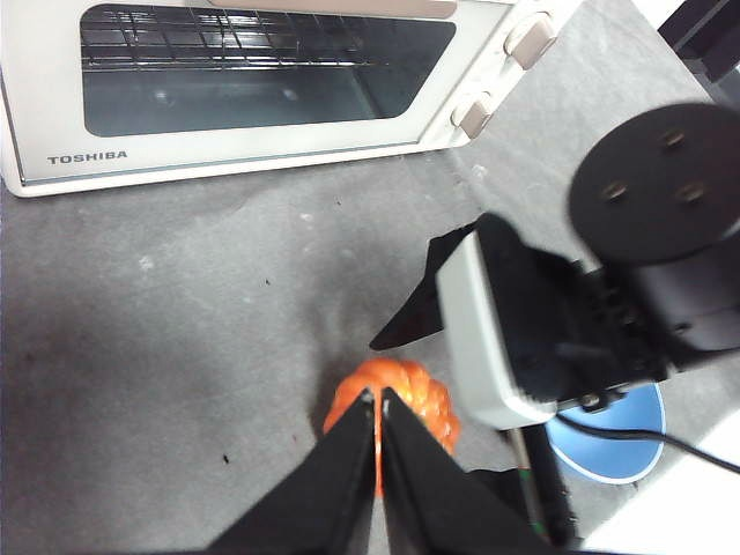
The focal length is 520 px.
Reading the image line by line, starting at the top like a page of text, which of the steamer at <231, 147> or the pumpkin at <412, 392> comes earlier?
the steamer

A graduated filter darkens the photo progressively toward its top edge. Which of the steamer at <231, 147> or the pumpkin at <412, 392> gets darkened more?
the steamer

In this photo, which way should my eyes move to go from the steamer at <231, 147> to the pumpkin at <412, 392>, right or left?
right

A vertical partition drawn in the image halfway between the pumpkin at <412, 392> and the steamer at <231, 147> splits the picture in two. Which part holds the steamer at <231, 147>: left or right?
left

